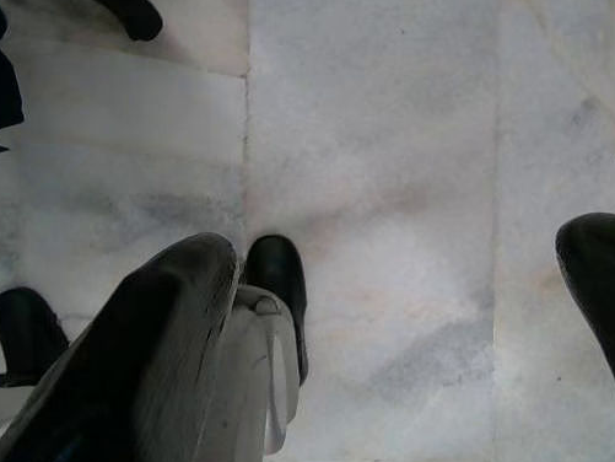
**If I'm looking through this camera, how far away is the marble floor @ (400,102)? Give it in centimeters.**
62.0 centimeters

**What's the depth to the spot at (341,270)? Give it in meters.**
0.633 meters

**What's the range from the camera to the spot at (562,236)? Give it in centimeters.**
10.0 centimeters

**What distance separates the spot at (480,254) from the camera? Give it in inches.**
25.2 inches

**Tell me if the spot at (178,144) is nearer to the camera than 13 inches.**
No

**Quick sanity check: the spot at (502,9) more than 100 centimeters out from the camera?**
No

